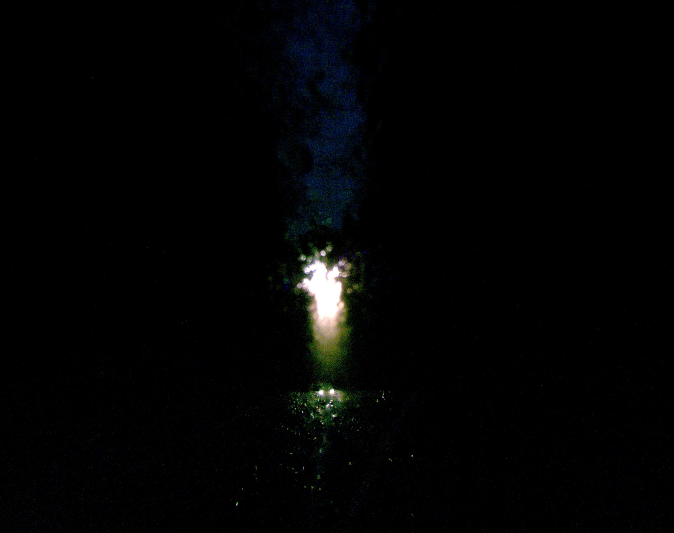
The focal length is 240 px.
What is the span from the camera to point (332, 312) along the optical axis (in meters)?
8.73

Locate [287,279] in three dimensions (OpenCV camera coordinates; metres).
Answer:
(-3.61, 0.74, 16.85)

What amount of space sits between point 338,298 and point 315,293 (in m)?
3.59

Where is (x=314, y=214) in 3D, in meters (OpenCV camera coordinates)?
(-1.78, -4.10, 17.88)

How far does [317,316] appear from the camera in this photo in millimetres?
8293

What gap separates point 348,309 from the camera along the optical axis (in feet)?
29.9

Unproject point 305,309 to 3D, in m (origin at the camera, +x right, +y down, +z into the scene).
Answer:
(-1.31, 1.63, 9.59)

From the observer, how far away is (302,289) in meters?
17.8

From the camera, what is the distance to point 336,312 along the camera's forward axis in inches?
344

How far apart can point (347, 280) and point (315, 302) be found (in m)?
14.9

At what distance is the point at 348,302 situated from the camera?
10923 millimetres

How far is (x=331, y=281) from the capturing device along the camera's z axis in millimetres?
26857

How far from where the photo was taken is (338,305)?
404 inches

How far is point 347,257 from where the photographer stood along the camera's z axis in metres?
74.7
